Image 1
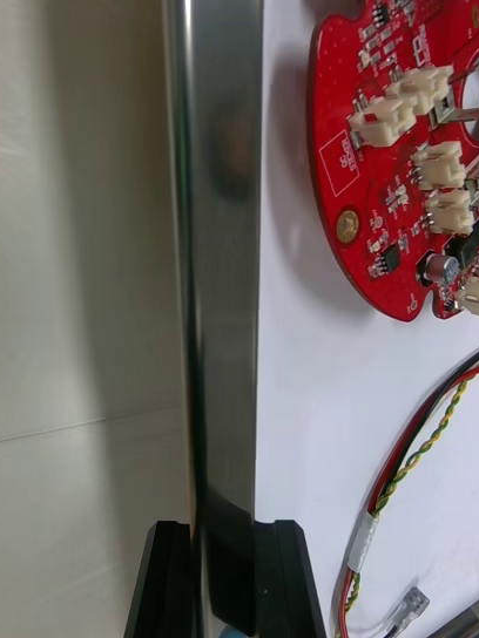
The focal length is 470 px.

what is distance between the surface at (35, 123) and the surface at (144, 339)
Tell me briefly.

approx 5.5cm

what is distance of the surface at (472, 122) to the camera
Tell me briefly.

The depth is 13.6cm.

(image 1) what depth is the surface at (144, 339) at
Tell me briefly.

It's roughly 11.8cm from the lens.

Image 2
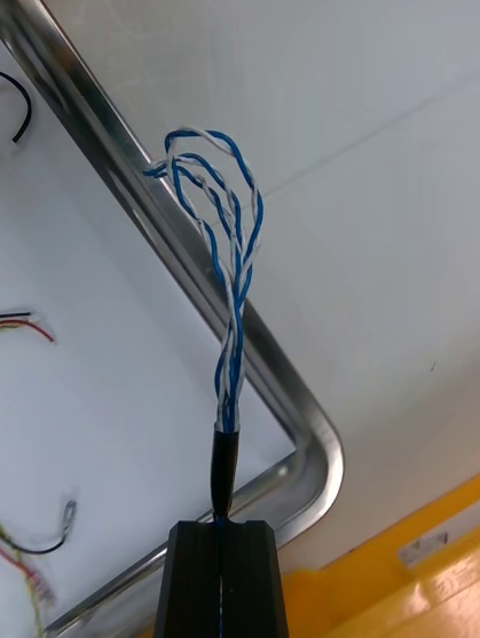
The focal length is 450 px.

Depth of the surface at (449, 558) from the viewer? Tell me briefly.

It's 21.7cm away.

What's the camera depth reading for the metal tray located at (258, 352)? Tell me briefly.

The depth is 23.4cm.

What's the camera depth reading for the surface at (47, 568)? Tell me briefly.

That's 25.7cm.

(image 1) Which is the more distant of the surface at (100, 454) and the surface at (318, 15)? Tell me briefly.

It's the surface at (100, 454).

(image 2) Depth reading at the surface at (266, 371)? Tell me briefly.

That's 24.2cm.

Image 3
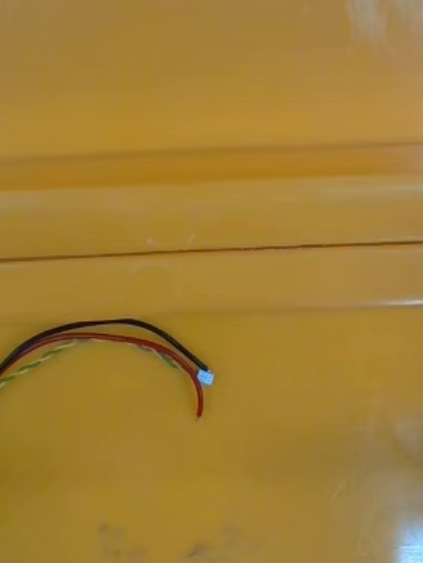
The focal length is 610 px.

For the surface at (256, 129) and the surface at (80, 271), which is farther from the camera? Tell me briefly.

The surface at (256, 129) is deeper.

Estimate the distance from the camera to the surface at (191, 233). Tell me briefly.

The depth is 13.9cm.

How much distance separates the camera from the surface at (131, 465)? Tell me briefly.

Depth: 22.2cm.

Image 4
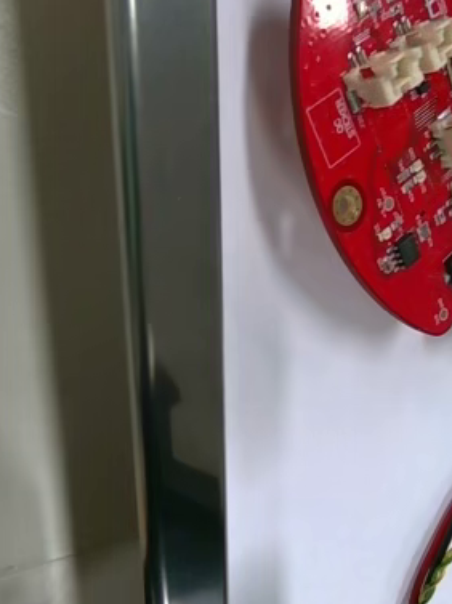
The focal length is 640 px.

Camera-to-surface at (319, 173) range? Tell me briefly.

About 10.2cm.

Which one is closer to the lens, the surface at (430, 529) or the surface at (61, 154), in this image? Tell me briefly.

The surface at (61, 154) is nearer the lens.

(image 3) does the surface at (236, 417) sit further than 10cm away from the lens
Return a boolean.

True

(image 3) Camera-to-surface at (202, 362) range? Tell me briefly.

Looks like 21.6cm.

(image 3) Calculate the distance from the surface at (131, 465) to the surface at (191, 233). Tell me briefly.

approx 11.8cm

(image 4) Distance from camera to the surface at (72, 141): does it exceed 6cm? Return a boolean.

True

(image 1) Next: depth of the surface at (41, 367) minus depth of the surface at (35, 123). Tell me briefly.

The surface at (41, 367) is 2.1cm farther back.

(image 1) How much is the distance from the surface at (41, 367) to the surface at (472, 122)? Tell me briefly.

Around 13.9cm, point to point.

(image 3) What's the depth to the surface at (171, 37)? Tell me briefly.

Approximately 19.1cm.

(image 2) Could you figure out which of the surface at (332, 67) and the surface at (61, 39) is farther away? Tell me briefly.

It's the surface at (332, 67).

